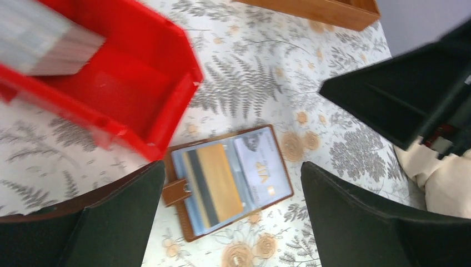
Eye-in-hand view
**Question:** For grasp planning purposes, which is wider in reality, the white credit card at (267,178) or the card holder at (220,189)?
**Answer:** The card holder

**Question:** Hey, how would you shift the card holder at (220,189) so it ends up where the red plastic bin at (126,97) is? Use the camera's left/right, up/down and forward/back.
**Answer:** Left: 102 mm / up: 103 mm / back: 9 mm

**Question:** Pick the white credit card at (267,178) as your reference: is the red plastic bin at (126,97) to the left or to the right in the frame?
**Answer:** Left

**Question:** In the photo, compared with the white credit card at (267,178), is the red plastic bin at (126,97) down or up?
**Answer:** Up

